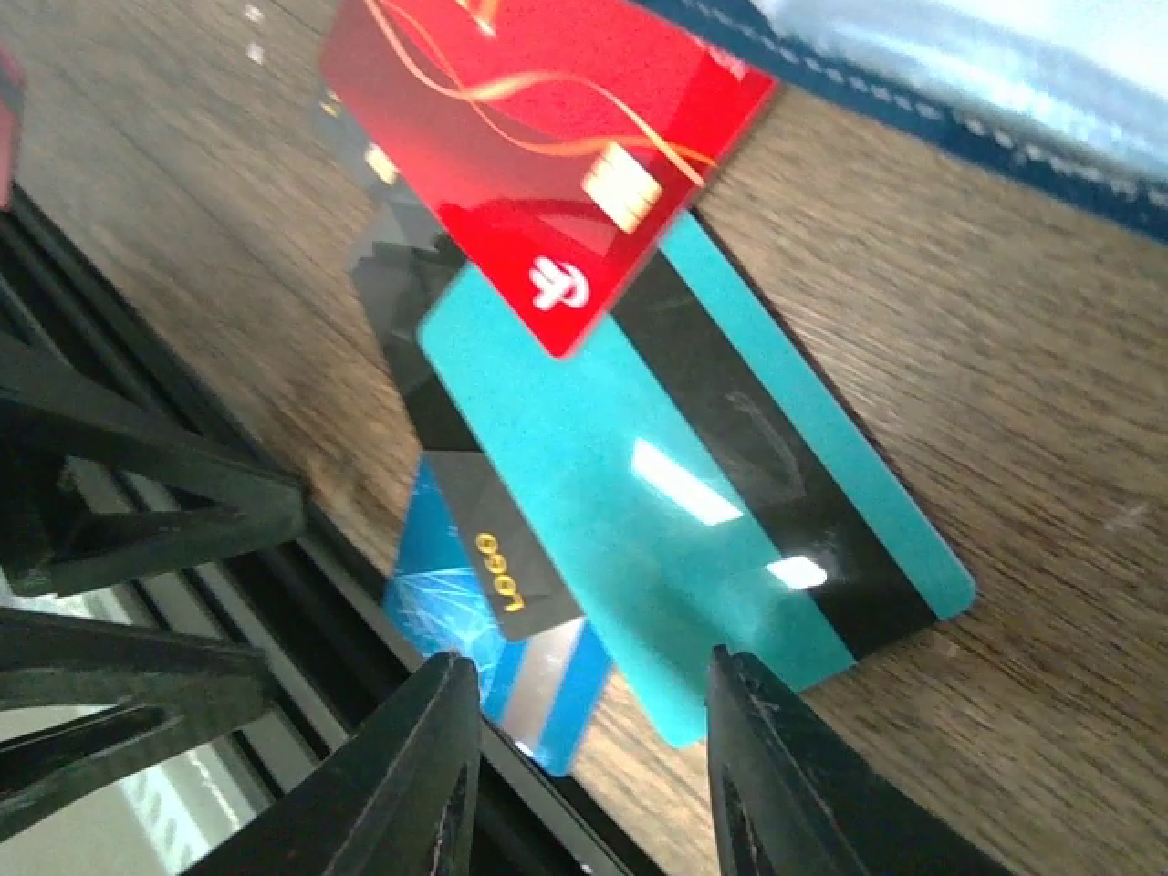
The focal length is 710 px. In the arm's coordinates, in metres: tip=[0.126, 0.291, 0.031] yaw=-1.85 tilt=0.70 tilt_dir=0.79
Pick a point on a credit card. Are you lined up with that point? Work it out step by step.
Credit card: at (707, 500)
Where the gripper would land if lowered straight down: (668, 645)
Error right in the picture ≈ 0.007 m
Error up in the picture ≈ 0.024 m
Picture right, in the arm's axes = (cos(yaw), sin(yaw)) = (cos(-1.85), sin(-1.85)) = (-0.276, -0.961)
Picture up, in the arm's axes = (-sin(yaw), cos(yaw)) = (0.961, -0.276)
Move = error right × picture right + error up × picture up = 0.007 × (-0.276, -0.961) + 0.024 × (0.961, -0.276) = (0.021, -0.013) m
Goal = tip + move = (0.126, 0.291) + (0.021, -0.013) = (0.147, 0.278) m
Distance to move = √(0.021² + (-0.013)²) = 0.025 m
Lined up (within 0.02 m)? 0.025 ≥ 0.02, so no
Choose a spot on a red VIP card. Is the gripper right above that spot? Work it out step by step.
Red VIP card: at (557, 126)
Where the gripper would land if lowered straight down: (668, 645)
Error right in the picture ≈ -0.019 m
Error up in the picture ≈ 0.080 m
Picture right, in the arm's axes = (cos(yaw), sin(yaw)) = (cos(-1.85), sin(-1.85)) = (-0.276, -0.961)
Picture up, in the arm's axes = (-sin(yaw), cos(yaw)) = (0.961, -0.276)
Move = error right × picture right + error up × picture up = -0.019 × (-0.276, -0.961) + 0.080 × (0.961, -0.276) = (0.082, -0.004) m
Goal = tip + move = (0.126, 0.291) + (0.082, -0.004) = (0.208, 0.287) m
Distance to move = √(0.082² + (-0.004)²) = 0.082 m
Lined up (within 0.02 m)? 0.082 ≥ 0.02, so no
